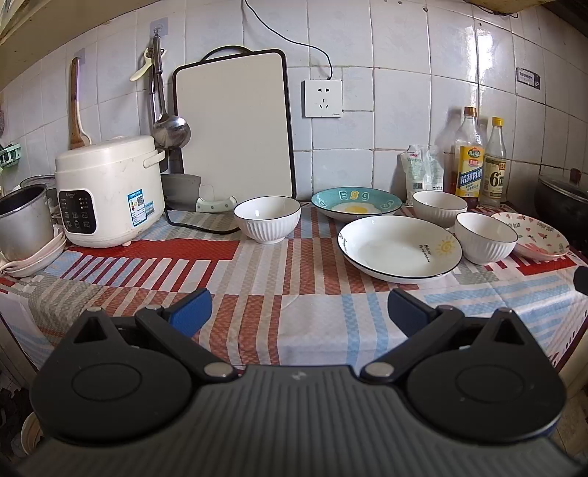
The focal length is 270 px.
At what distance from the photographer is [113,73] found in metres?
0.535

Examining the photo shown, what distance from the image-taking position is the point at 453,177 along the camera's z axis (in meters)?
0.621

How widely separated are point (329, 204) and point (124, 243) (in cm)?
45.6

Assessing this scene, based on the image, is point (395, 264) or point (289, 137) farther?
point (289, 137)

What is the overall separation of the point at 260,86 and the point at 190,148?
21.9cm

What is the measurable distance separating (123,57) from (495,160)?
3.313 feet

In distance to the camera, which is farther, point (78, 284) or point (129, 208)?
point (129, 208)

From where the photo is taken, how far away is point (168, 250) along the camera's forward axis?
0.468 m

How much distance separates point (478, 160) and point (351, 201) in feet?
1.136

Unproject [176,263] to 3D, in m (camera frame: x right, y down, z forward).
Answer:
(-0.200, 0.059, 0.430)

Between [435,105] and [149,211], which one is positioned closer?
[149,211]

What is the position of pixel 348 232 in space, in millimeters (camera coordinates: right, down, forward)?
(86, 8, 451)

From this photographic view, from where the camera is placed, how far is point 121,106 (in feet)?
1.889

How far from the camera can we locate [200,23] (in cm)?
49.9

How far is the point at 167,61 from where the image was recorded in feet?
1.760

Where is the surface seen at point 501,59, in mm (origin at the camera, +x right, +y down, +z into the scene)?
(570, -469, 491)

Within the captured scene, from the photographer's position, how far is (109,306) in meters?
0.319

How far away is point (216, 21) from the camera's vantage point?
19.66 inches

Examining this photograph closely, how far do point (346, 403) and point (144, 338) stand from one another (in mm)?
72

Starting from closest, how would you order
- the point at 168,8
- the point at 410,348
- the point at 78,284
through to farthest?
the point at 410,348 < the point at 78,284 < the point at 168,8

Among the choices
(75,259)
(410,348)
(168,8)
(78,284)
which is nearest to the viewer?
(410,348)

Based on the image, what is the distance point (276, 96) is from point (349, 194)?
288 mm

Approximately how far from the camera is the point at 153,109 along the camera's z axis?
566mm
